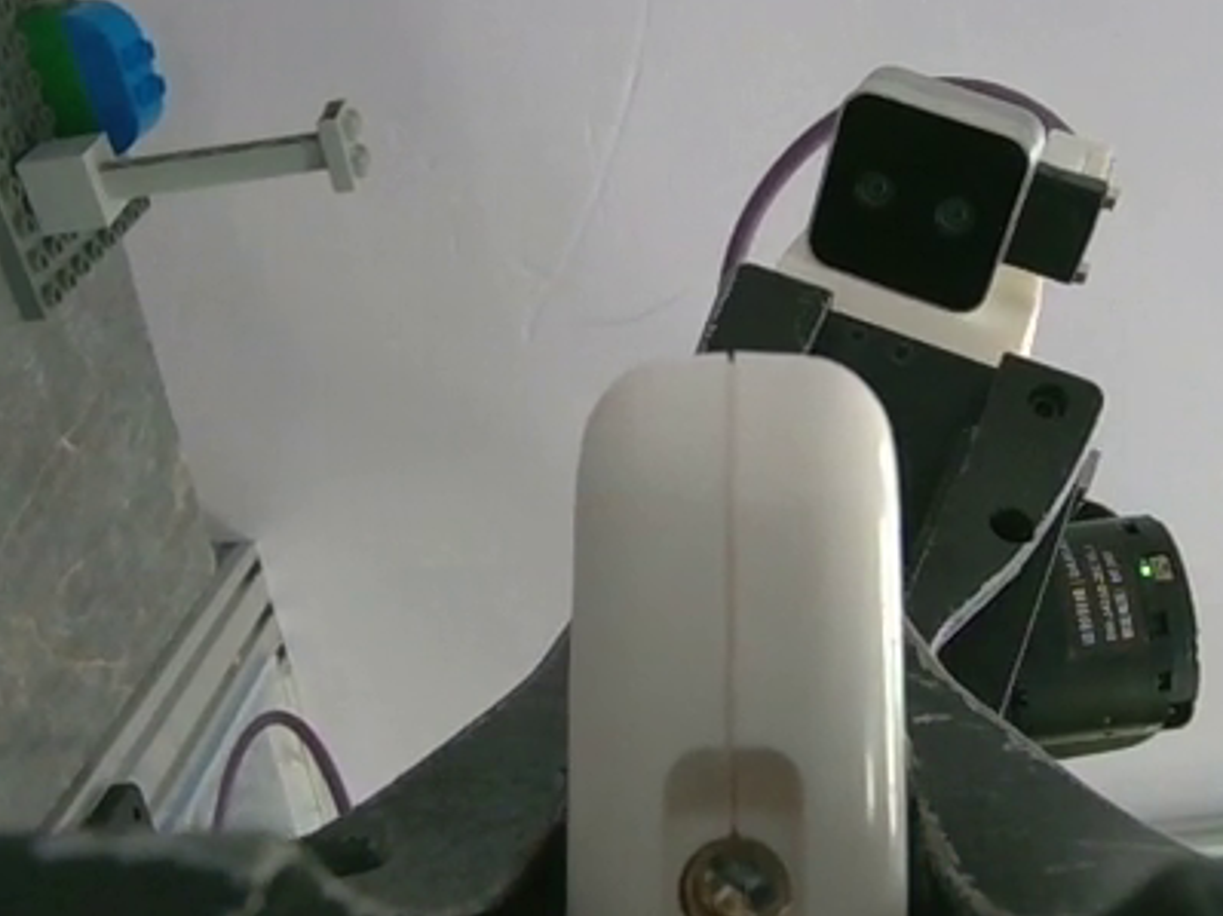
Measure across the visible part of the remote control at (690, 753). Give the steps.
Actual size ≈ 1.6 cm
Endpoints: (568, 753), (905, 753)
Apparent size = 905 - 568 = 337 px
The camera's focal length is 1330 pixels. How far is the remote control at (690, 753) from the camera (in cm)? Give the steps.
Depth = focal length × actual size / apparent size = 1330 × 1.6 / 337 = 6.3 cm
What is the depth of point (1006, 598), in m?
0.244
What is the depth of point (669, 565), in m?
0.063
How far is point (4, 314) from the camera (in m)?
0.545
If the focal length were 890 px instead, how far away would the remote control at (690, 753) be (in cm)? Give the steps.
Depth = focal length × actual size / apparent size = 890 × 1.6 / 337 = 4.2 cm
